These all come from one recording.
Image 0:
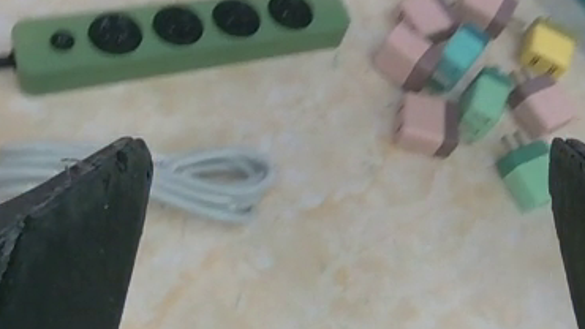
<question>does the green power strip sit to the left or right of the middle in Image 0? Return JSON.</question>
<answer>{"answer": "left"}</answer>
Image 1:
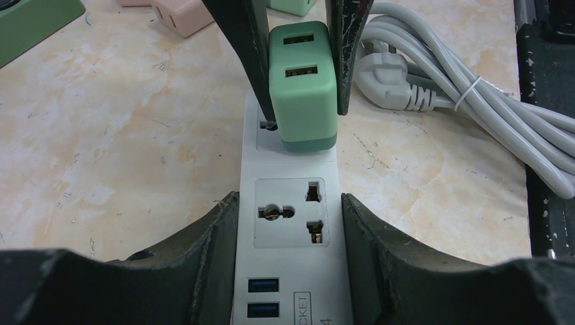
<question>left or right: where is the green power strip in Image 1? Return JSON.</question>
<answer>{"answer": "left"}</answer>
